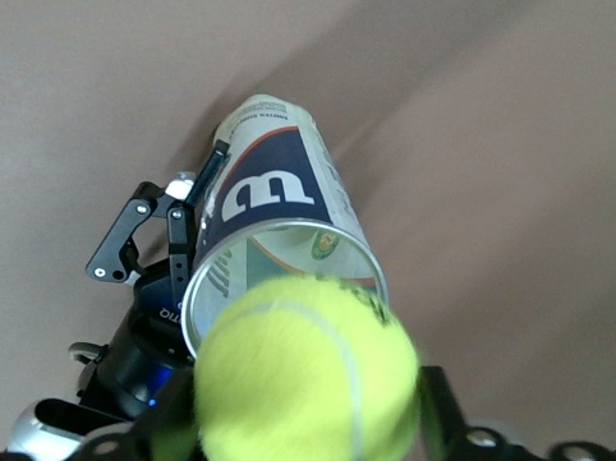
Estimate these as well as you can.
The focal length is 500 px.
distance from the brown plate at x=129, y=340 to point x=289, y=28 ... can't see any brown plate
